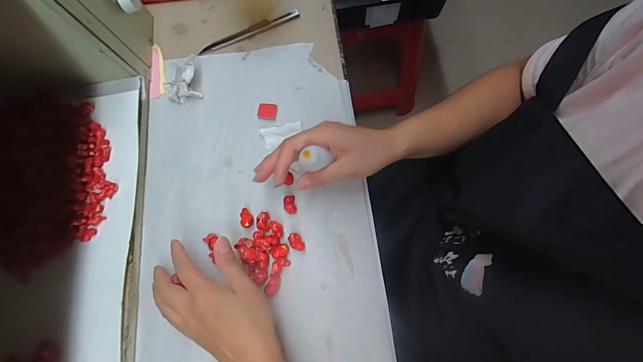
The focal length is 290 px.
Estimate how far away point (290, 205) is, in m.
0.321
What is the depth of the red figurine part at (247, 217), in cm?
33.0
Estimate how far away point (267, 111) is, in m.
0.361
